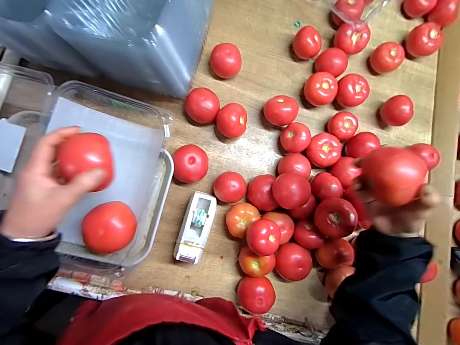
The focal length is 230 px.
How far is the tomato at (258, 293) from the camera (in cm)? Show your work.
Opposite edges: (236, 295), (275, 295)
Actual size ≈ 8.5 cm
Size in pixels = 275 − 236 = 39 px
Depth = focal length × actual size ÷ size in pixels = 230 × 8.5 ÷ 39 = 50.1 cm
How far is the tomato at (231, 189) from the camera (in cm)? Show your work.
Opposite edges: (212, 187), (246, 187)
Actual size ≈ 7.5 cm
Size in pixels = 246 − 212 = 34 px
Depth = focal length × actual size ÷ size in pixels = 230 × 7.5 ÷ 34 = 50.7 cm
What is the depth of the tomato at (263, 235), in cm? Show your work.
Opposite edges: (263, 219), (263, 256)
Actual size ≈ 7.4 cm
Size in pixels = 256 − 219 = 37 px
Depth = focal length × actual size ÷ size in pixels = 230 × 7.4 ÷ 37 = 46.0 cm
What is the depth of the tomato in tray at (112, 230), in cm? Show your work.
Opposite edges: (81, 227), (137, 227)
Actual size ≈ 9.0 cm
Size in pixels = 137 − 81 = 56 px
Depth = focal length × actual size ÷ size in pixels = 230 × 9.0 ÷ 56 = 37.0 cm
